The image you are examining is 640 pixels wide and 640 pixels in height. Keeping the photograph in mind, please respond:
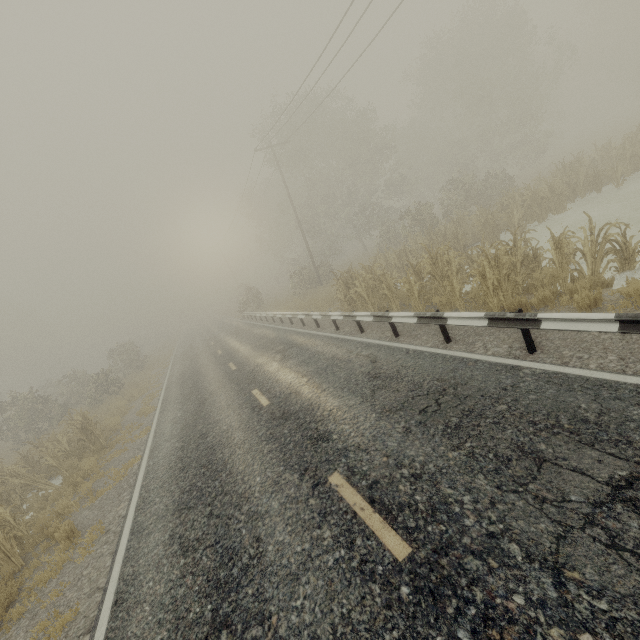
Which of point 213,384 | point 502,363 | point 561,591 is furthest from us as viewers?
point 213,384

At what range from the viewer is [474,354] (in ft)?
21.1

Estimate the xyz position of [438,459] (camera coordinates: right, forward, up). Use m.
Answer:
(1.57, 4.23, -1.84)

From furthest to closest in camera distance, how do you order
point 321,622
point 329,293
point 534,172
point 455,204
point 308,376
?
1. point 534,172
2. point 455,204
3. point 329,293
4. point 308,376
5. point 321,622

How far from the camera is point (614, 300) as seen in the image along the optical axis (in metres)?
6.23

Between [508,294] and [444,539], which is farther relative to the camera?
[508,294]

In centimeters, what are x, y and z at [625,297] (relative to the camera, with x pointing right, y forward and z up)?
(575, 602, 42)

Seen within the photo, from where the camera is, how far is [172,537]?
5379mm

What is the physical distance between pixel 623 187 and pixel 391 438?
59.5 ft

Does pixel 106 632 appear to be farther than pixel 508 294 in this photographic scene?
No

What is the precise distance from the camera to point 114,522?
713 centimetres

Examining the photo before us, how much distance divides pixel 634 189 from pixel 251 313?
24.0 m

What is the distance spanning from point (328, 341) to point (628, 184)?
16.1 metres

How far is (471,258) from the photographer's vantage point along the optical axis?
1138 cm

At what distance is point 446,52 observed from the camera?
3033cm

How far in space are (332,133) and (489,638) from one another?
33.8 m

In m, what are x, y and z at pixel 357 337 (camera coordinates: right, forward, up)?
(1.27, 10.80, -0.59)

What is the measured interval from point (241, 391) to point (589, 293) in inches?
374

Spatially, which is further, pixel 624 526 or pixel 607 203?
pixel 607 203

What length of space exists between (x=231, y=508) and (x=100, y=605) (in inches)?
90.5

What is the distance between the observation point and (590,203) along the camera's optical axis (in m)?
15.0

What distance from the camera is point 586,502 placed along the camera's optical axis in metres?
2.97
